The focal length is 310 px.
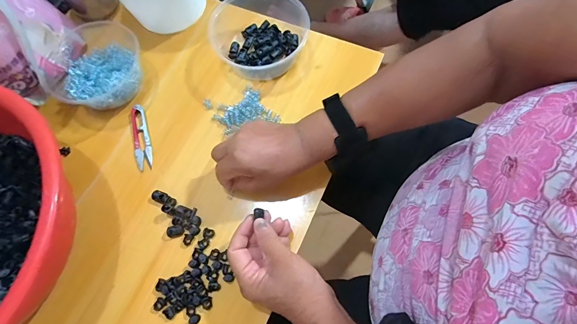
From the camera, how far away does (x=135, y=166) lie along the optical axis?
43.8 centimetres

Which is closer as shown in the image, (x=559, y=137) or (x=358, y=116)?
(x=559, y=137)

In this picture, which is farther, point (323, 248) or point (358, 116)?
point (323, 248)

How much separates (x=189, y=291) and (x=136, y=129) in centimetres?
24.4

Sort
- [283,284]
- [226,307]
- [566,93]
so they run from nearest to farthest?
[566,93], [283,284], [226,307]

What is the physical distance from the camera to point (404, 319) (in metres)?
0.277

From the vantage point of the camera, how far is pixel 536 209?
190 mm

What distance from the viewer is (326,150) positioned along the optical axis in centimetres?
34.9

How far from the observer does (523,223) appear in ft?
0.636

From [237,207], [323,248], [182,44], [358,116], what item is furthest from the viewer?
[323,248]

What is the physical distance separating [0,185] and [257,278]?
14.23 inches

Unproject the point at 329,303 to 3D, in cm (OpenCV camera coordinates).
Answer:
(4.0, 13.7, 30.2)

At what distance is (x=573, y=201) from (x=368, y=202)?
0.450 metres

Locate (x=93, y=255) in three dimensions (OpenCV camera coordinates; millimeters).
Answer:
(-252, 121, 401)

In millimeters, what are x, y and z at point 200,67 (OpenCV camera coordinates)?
(-138, -148, 487)

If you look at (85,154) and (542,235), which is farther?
(85,154)

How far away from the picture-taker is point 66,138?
468 mm

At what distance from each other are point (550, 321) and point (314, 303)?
0.584ft

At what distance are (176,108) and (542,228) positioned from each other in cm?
44.9

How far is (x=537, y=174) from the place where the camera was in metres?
0.192

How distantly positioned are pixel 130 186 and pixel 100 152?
0.249 feet

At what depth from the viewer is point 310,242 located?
86.7cm

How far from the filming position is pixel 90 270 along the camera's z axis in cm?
39.5
